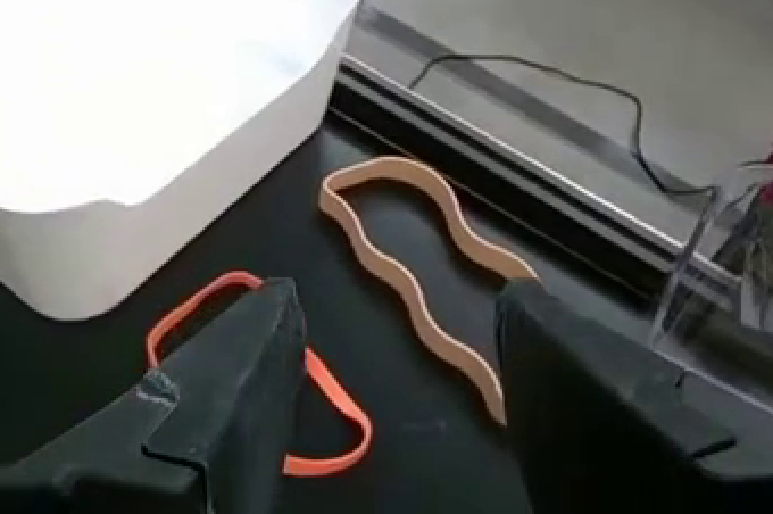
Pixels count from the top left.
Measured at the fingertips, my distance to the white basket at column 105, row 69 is 30.1 centimeters.
